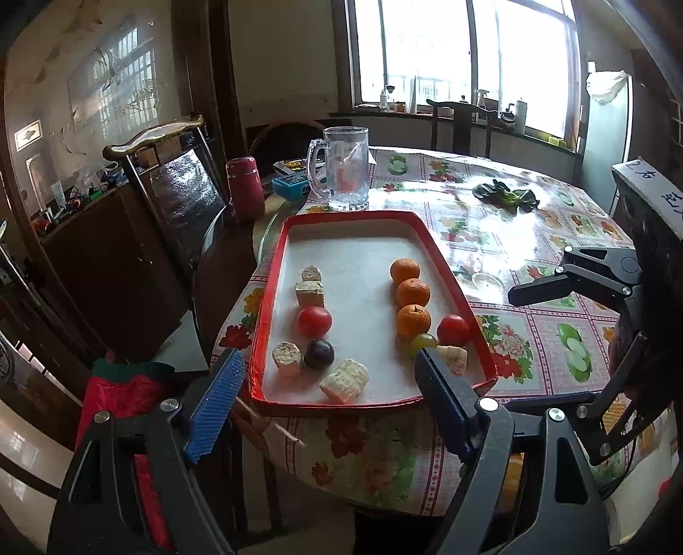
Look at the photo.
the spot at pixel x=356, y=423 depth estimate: 0.190 m
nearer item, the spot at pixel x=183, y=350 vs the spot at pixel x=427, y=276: The spot at pixel x=427, y=276
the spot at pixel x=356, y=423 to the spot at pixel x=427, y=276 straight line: 0.205 m
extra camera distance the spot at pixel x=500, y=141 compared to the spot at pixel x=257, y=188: 0.768 m
